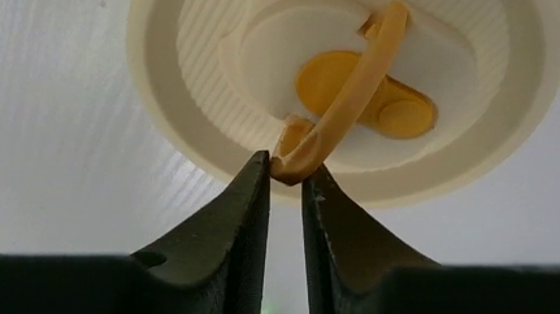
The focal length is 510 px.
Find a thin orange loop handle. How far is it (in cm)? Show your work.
Location: (305, 144)
Endpoints: (274, 178), (408, 13)
Size in pixels = √((408 - 274)² + (178 - 13)²) = 213 px
Real size ≈ 5.3 cm
Distance from the camera = focal length × real size / size in pixels = 510 × 5.3 / 213 = 12.7 cm
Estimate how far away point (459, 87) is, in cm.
13.4
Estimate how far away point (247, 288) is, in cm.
7.8
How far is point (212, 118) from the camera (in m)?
0.15
